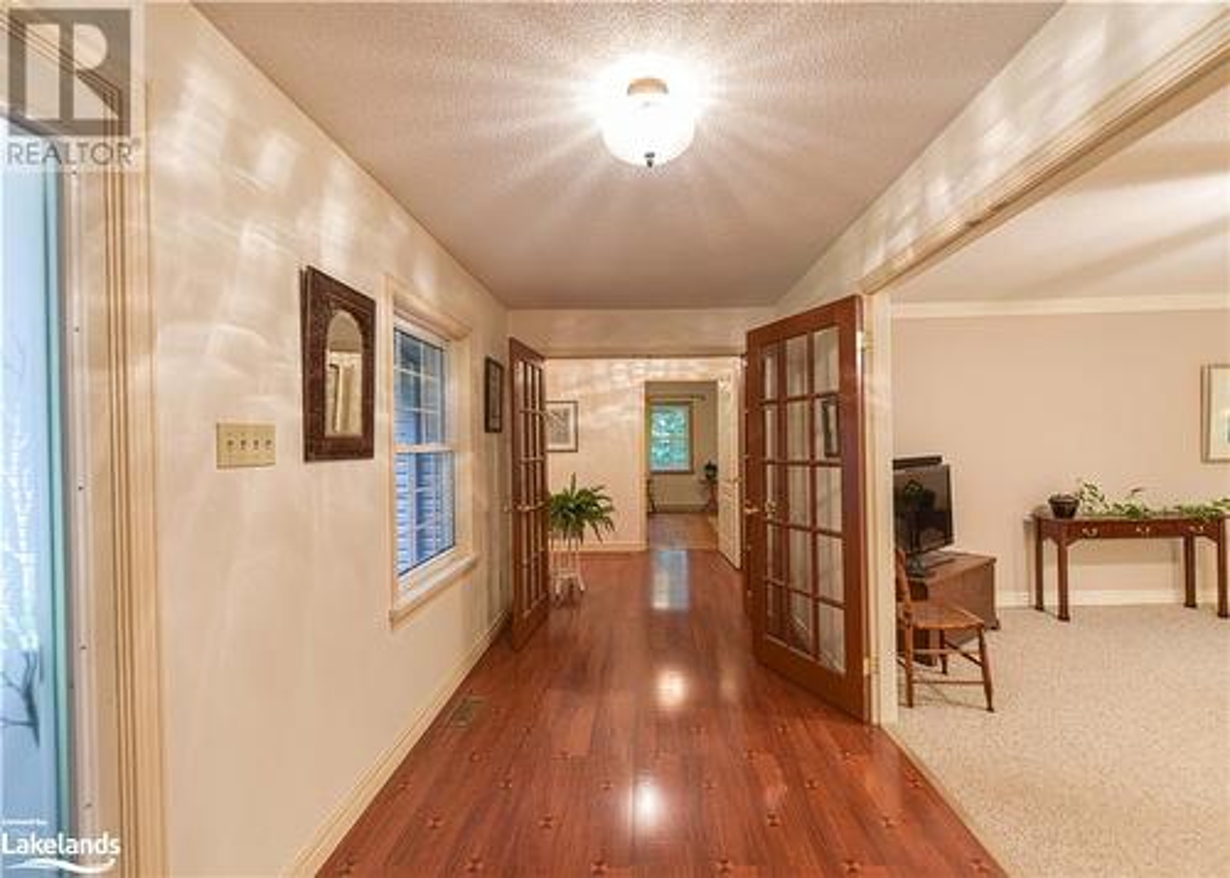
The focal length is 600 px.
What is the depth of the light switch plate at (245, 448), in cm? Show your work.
Edges: (215, 445), (276, 445)
Physical size: about 16.2 cm
Apparent size = 276 - 215 = 61 px
Depth = focal length * physical size / apparent size = 600 * 16.2 / 61 = 159.3 cm
